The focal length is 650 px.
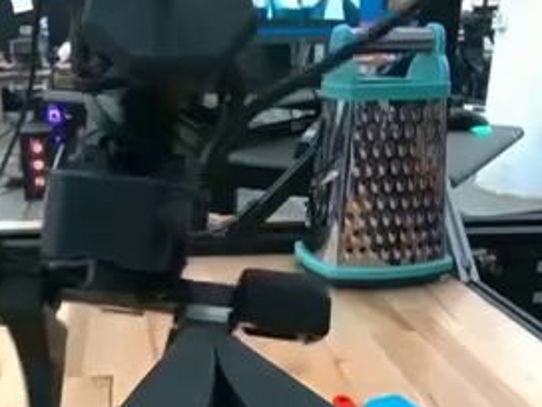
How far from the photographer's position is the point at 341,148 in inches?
22.07

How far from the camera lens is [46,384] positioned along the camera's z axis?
0.24 m

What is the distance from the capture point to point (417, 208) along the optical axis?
1.891 ft

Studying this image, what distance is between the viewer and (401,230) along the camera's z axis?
577 mm

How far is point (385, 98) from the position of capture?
54.7 cm

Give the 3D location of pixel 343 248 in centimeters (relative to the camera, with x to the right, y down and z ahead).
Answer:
(6.0, 3.9, 57.5)

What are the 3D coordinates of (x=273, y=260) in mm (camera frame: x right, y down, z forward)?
(1, 55, 626)

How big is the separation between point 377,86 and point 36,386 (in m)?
0.39

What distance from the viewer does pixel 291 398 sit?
81 millimetres

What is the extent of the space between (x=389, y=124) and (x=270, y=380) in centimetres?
48.2

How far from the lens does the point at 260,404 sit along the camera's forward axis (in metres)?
0.08

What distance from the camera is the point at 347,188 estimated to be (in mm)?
565

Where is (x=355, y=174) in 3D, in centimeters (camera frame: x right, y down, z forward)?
(6.7, -2.3, 56.2)

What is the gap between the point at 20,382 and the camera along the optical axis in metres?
0.36
